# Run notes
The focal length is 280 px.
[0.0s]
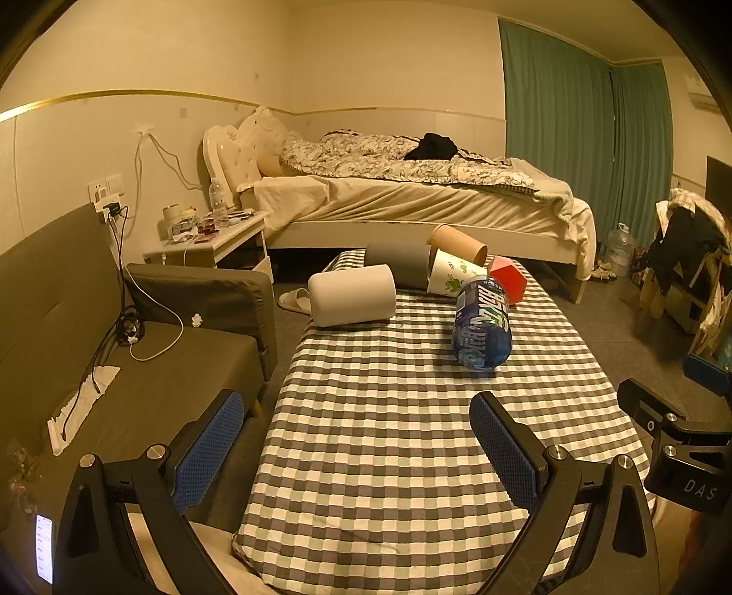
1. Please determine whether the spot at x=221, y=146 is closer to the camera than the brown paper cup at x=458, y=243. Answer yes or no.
No.
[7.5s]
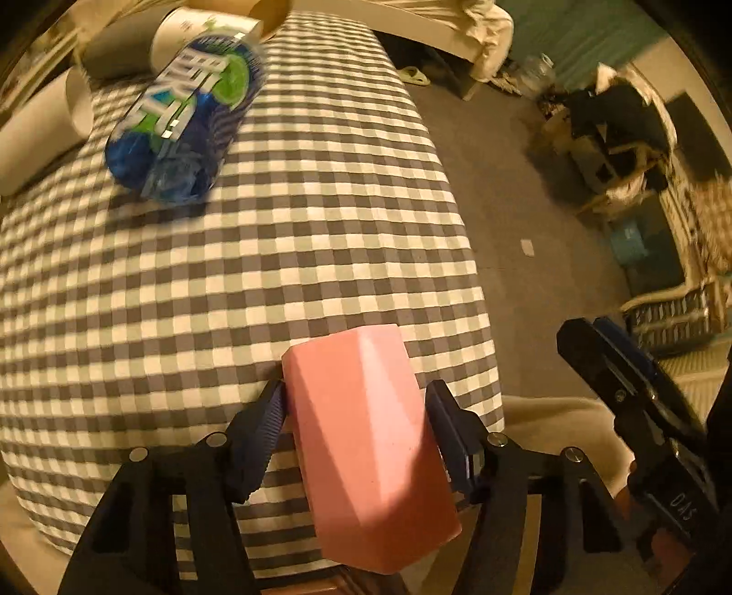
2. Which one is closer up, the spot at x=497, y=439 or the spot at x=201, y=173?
spot at x=497, y=439
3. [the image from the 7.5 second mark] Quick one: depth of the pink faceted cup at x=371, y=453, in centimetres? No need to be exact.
9
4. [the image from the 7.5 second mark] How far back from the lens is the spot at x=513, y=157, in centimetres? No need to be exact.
110
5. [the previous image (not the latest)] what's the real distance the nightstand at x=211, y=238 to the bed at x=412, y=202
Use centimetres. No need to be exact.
88
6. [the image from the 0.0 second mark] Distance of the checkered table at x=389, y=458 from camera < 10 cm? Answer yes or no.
No.
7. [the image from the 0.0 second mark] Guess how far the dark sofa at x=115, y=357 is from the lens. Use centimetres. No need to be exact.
59
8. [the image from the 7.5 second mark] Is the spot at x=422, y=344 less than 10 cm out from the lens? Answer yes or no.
No.
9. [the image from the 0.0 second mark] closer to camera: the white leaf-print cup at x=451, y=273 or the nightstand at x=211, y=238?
white leaf-print cup
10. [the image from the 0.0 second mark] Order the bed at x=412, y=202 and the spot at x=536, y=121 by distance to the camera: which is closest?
bed at x=412, y=202
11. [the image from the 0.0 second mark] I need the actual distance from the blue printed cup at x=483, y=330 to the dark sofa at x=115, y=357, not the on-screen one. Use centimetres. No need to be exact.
89
